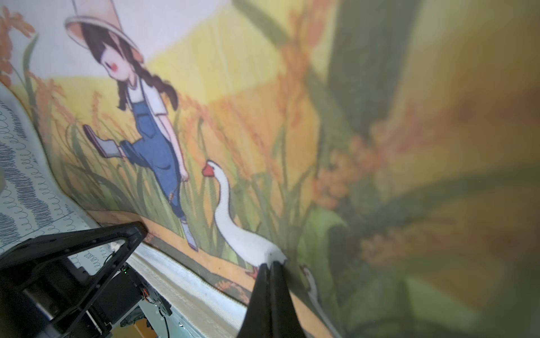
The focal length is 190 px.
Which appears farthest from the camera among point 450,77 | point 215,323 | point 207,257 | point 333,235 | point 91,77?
point 215,323

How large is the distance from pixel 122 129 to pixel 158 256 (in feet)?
0.393

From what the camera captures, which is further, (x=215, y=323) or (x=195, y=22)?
(x=215, y=323)

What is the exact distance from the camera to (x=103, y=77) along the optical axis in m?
0.096

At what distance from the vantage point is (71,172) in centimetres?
19.3

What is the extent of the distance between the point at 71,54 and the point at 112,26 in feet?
0.152

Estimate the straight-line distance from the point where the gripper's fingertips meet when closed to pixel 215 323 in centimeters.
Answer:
10.0

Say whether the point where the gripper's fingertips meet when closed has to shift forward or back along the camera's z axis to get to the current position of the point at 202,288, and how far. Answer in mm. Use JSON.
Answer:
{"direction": "forward", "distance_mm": 52}

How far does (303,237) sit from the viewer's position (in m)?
0.072

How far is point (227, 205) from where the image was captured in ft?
0.301

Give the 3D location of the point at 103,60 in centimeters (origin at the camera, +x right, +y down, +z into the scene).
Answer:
(-7.8, -4.6, 8.9)

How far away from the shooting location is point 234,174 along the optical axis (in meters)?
0.079

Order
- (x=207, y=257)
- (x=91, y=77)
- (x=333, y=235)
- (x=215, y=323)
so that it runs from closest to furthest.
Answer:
(x=333, y=235) → (x=91, y=77) → (x=207, y=257) → (x=215, y=323)

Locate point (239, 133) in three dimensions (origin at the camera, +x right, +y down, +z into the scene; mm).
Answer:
(-10, -10, 66)

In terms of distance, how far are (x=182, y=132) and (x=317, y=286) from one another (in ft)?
0.280

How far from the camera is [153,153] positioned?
10.7 cm

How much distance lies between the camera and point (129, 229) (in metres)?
0.164

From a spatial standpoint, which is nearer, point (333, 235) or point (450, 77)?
point (450, 77)

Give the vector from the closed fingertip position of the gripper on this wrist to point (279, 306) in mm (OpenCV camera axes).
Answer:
(4, -4, -29)

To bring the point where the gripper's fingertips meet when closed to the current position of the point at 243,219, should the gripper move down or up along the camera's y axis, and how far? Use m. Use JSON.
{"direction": "up", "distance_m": 0.027}

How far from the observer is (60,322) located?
0.455ft

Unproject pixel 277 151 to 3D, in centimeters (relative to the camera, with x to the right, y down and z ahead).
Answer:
(0.3, -0.4, 6.1)

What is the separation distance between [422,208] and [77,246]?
21.7 centimetres

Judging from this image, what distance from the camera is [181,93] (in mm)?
72

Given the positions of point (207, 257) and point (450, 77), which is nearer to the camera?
point (450, 77)

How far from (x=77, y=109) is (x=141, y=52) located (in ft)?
0.305

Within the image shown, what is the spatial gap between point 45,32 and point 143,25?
0.276 ft
